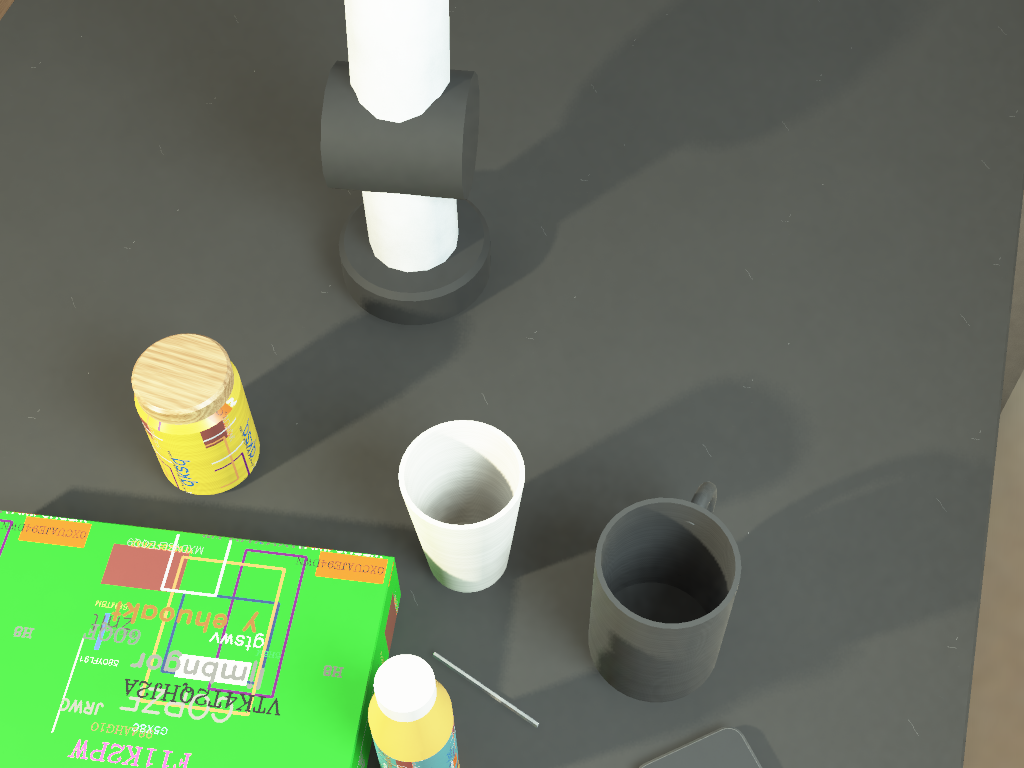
Prompt: Is the cup at <463, 492> nearer to the point the photo was taken from than the bottle at <412, 716>?
Response: No

Prompt: What distance separates the bottle at <412, 716> from the point at <434, 223>? Tell me briefly.
Response: Roughly 35.3 cm.

Prompt: Is the mug at <662, 584> in front of the point at <331, 19>, as seen from the camera?
Response: Yes

Prompt: Please report the distance between the lens and the point at <434, 223>. Tell me briefly.
Response: Close to 90.3 cm.

Prompt: Which is further off, the point at <173, 67> or the point at <220, 427>? Answer in a sentence.
Response: The point at <173, 67> is more distant.

